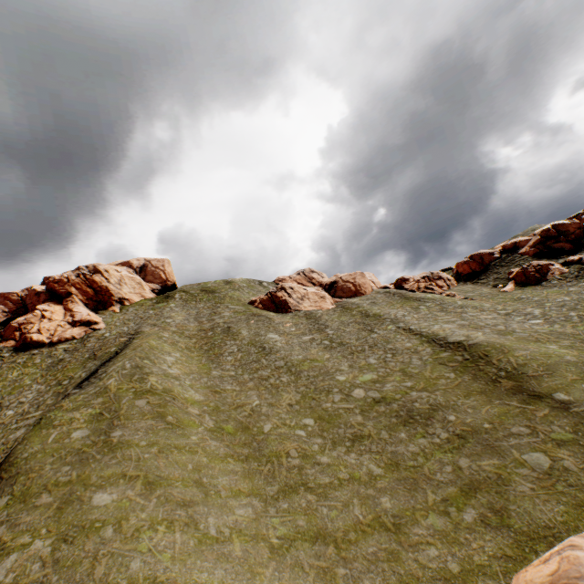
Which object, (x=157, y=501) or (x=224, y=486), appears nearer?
(x=157, y=501)

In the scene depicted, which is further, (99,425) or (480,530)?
(99,425)

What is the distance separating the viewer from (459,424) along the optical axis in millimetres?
20828

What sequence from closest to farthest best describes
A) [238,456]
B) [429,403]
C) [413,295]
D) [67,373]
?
[238,456]
[429,403]
[67,373]
[413,295]

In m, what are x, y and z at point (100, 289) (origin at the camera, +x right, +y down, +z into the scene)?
(-39.34, -0.47, 60.09)

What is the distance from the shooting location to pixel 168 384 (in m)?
27.9

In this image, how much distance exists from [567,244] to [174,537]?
6805 cm

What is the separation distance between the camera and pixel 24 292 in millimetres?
58844

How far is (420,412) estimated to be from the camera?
23031 millimetres

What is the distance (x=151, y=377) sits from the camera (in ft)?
94.0

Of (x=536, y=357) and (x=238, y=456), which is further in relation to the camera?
(x=536, y=357)

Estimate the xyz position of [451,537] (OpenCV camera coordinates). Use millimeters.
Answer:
(7720, 11878, 14156)

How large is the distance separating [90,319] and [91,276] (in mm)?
11897

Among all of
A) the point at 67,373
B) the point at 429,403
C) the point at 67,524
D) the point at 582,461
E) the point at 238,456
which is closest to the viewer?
the point at 67,524

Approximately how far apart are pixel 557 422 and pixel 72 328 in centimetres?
6491

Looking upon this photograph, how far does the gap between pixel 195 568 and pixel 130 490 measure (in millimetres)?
6323

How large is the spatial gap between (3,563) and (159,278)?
6451 cm

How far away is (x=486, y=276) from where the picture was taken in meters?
57.9

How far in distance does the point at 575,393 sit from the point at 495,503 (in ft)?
37.4

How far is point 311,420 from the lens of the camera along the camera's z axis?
2475 centimetres

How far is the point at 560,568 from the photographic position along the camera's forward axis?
35.1ft

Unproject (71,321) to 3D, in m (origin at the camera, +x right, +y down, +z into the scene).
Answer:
(-39.50, 5.32, 52.34)

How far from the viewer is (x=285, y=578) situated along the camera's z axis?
12.7 m
